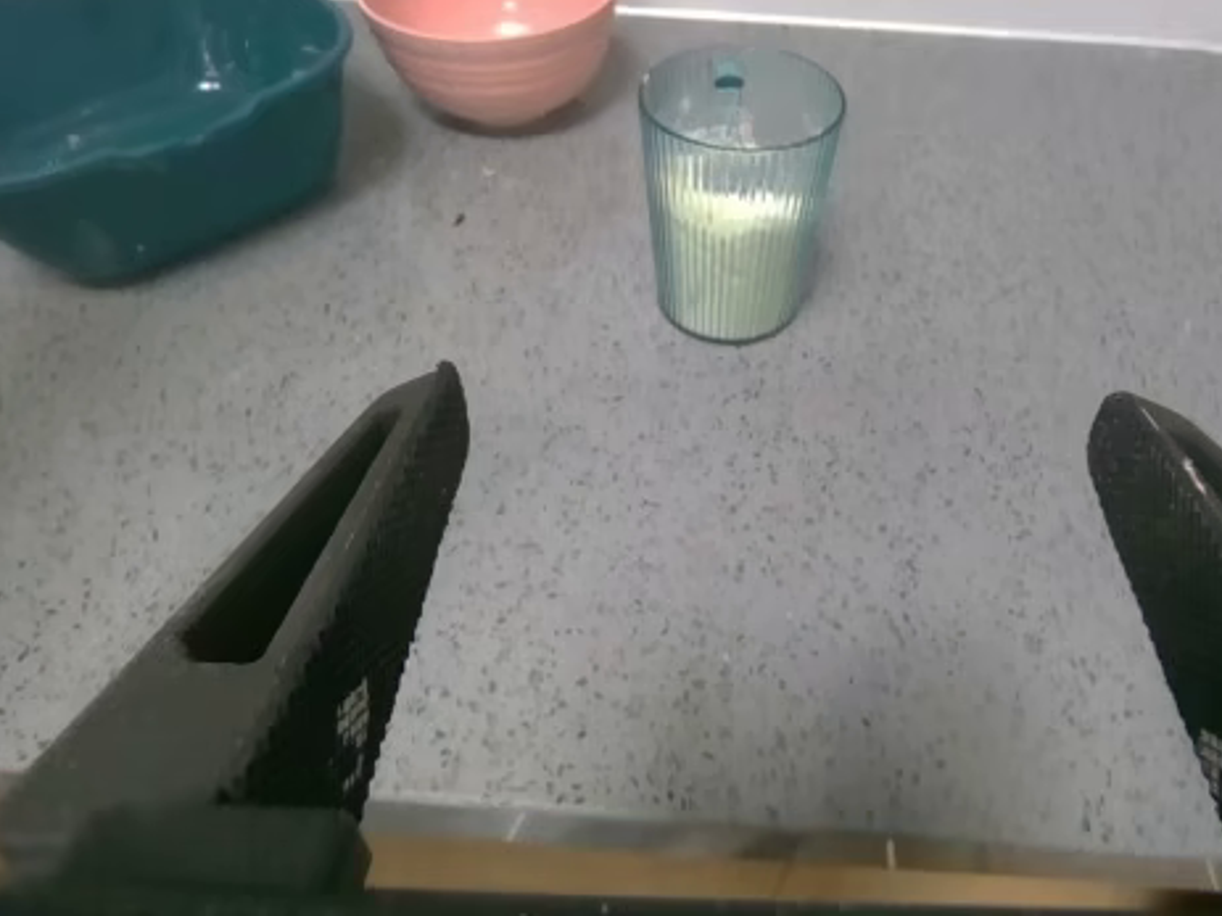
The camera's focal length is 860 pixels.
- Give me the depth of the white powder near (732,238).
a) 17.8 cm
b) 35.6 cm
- b
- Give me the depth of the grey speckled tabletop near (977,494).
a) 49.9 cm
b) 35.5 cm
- b
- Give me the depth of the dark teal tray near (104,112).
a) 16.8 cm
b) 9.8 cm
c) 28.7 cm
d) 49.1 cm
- d
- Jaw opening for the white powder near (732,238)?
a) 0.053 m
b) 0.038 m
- a
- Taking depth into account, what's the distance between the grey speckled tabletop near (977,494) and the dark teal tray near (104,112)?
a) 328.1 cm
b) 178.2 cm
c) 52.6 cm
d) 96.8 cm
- c
